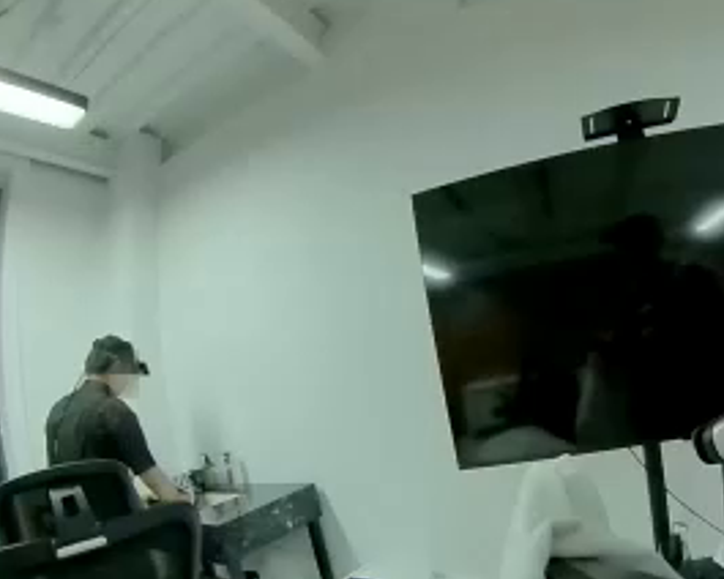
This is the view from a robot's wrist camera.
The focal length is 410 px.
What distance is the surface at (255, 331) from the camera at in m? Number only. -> 2.04
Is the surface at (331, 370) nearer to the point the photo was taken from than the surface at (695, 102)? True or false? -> false
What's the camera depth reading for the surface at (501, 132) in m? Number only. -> 1.47
